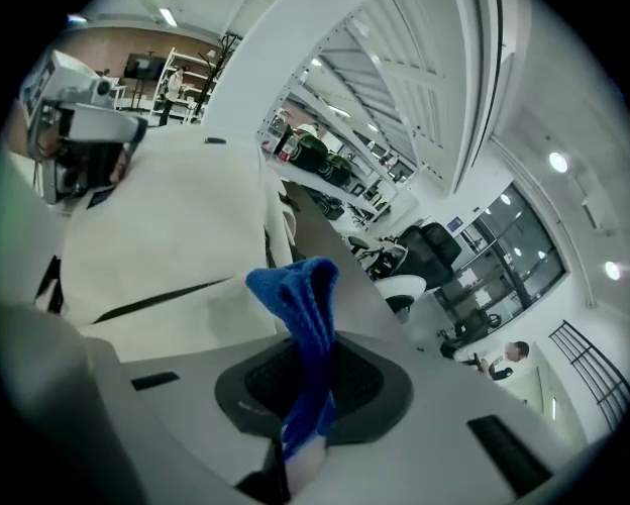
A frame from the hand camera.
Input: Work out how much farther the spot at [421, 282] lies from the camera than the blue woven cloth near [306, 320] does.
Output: 23.7 inches
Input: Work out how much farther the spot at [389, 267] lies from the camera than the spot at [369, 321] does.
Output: 25.7 inches
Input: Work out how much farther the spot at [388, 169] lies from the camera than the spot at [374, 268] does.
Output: 15.4 inches
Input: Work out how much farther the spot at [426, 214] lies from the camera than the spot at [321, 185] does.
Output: 116.9 inches
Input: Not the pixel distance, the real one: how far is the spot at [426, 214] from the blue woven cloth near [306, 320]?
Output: 218.1 inches
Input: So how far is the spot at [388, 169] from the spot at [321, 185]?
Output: 32.6 inches
